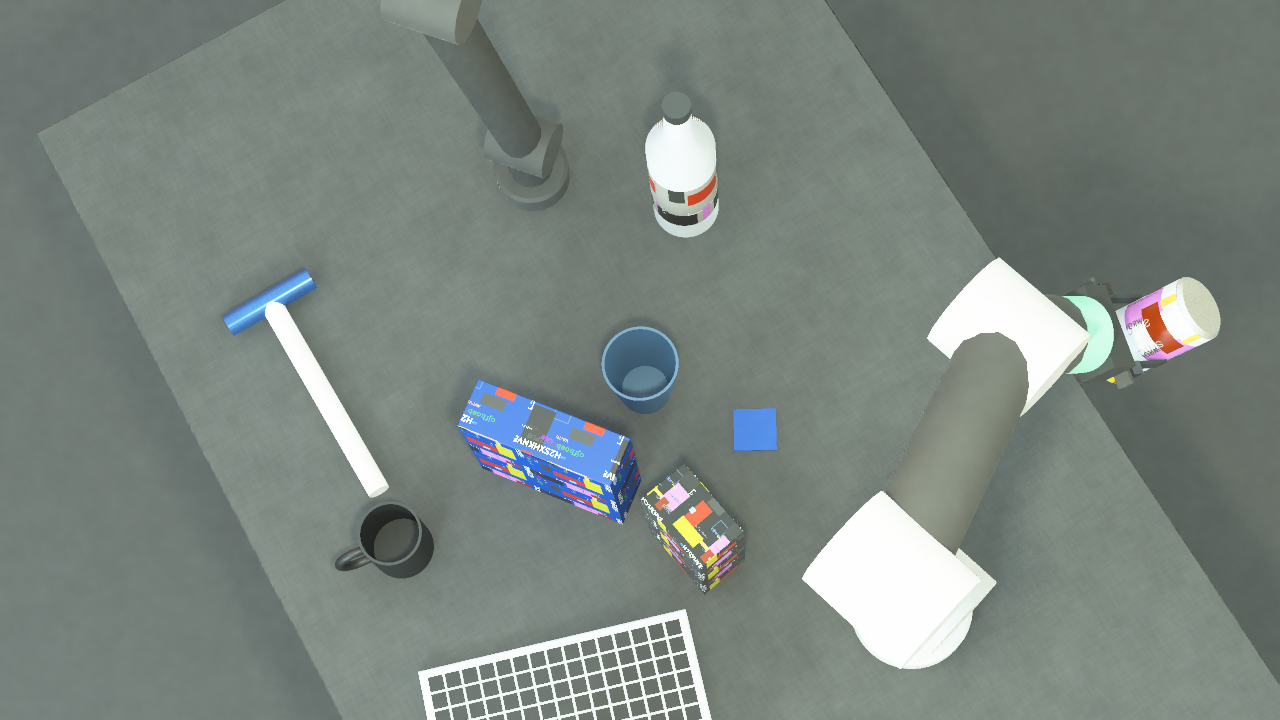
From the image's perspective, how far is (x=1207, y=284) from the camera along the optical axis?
3.013m

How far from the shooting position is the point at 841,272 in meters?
2.309

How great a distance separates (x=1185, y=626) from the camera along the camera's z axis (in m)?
2.178

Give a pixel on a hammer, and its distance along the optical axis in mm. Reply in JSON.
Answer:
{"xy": [309, 370], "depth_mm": 2286}

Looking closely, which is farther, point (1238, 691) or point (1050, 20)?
point (1050, 20)

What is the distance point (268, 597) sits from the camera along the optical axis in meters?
2.963

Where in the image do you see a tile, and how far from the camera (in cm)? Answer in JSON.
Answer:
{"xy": [755, 429], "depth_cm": 226.1}

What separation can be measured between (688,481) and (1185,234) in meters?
1.272

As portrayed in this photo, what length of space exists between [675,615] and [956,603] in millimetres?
650

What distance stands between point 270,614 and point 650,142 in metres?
1.153

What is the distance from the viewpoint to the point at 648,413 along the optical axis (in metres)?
2.274

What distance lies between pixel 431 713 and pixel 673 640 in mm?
275

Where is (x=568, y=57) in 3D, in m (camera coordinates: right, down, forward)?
(-0.086, -0.362, 2.401)

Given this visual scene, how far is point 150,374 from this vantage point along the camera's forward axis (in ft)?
10.065

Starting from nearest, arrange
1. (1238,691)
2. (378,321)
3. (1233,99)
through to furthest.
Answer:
(1238,691)
(378,321)
(1233,99)

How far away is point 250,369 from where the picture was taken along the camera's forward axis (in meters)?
2.317

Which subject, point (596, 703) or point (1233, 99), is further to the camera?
point (1233, 99)

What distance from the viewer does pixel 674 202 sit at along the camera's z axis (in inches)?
87.48

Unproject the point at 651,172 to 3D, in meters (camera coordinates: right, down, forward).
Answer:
(0.013, -0.204, 2.181)
